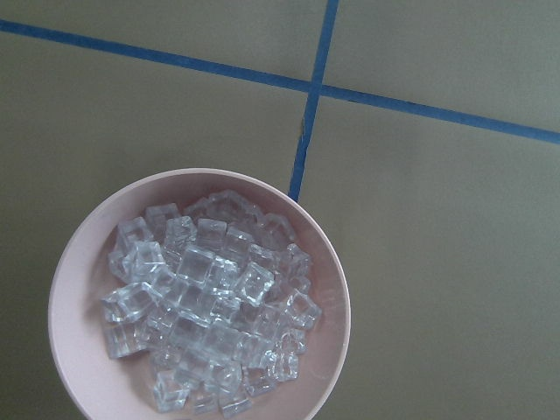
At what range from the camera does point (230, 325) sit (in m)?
0.314

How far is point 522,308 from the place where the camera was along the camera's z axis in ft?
1.222

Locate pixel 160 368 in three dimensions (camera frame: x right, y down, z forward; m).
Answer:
(-0.094, 0.125, 0.316)

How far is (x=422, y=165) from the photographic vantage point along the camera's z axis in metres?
0.371

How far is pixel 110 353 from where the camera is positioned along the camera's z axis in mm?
313

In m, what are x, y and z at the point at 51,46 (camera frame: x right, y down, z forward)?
(-0.208, -0.147, 0.365)

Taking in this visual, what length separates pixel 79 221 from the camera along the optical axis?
365mm

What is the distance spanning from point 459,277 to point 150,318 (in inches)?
10.71

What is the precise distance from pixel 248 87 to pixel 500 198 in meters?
0.252

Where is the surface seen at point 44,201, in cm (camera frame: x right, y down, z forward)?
(-21.4, -0.6, 36.4)

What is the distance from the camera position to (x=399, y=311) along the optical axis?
1.214ft

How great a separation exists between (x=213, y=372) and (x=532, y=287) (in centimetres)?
29.6

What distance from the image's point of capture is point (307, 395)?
291 millimetres

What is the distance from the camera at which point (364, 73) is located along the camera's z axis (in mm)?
370

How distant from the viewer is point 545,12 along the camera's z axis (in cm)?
37.4

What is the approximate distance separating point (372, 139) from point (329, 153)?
0.041m

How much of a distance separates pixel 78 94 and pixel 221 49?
0.446 ft

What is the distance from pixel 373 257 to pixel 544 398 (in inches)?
8.14
